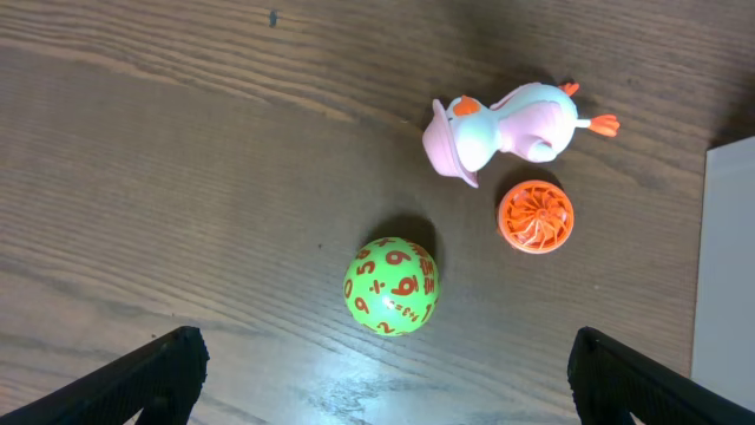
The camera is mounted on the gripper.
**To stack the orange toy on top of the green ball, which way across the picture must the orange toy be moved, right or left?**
left

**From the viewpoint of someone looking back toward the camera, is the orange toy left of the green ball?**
yes

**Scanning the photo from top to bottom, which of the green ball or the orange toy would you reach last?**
the green ball

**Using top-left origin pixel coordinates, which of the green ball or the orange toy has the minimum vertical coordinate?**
the orange toy

